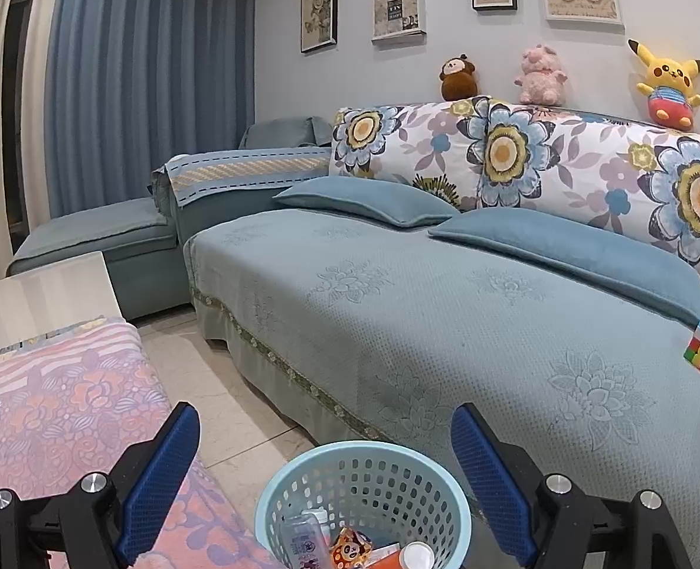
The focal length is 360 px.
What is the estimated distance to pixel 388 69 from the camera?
1456mm

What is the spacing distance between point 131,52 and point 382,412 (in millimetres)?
2535

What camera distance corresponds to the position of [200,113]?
215.2cm

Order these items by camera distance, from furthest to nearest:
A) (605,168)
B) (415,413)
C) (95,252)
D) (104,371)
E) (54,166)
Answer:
(54,166) → (95,252) → (605,168) → (415,413) → (104,371)

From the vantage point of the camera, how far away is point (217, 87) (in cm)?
216.5

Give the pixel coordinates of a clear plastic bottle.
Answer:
(309,549)

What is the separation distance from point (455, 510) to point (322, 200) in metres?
0.955

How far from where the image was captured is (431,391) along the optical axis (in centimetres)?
46.6

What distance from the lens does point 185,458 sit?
0.290ft

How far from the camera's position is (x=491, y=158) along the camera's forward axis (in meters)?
0.939

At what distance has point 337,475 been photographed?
49.6 cm

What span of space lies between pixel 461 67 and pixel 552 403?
124.2 cm

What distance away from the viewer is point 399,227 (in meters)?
0.925

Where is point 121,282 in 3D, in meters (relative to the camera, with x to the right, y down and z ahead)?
(-0.875, -0.025, 1.208)

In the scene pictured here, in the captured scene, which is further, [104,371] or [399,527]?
[399,527]

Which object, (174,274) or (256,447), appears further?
(174,274)

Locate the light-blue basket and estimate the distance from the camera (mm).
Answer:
(448,499), 413 mm

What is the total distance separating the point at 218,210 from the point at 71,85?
1.628 metres

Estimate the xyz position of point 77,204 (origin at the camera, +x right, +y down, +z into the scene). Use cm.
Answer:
(-168.6, -54.4, 177.6)
